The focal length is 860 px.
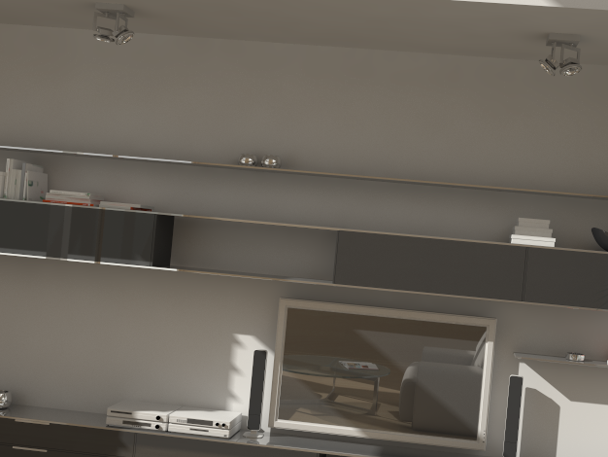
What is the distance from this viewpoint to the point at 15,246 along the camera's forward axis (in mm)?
4950

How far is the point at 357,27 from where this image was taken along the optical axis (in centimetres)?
445

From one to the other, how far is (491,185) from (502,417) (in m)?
1.31

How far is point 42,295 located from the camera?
206 inches

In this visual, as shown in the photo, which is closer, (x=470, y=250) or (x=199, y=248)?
(x=470, y=250)

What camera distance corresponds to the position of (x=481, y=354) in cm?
470

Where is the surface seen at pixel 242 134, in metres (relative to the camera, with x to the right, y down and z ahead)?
(-0.35, -0.54, 5.05)

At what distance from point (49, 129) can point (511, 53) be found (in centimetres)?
273

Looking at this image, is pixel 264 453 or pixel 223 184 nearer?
pixel 264 453

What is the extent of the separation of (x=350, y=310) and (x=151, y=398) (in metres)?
1.29

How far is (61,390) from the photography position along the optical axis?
5.21 meters

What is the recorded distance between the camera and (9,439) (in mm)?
4934

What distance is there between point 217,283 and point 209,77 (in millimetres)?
1199

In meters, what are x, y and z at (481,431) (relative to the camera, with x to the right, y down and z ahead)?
(0.98, 1.12, 4.68)

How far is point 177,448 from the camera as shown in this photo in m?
4.77

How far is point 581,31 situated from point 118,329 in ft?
10.1

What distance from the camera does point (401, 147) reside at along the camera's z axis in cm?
488

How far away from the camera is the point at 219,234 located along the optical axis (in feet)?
16.6

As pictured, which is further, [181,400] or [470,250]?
[181,400]

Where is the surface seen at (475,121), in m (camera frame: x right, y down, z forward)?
(0.97, -0.61, 4.81)

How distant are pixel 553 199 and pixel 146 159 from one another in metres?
2.30
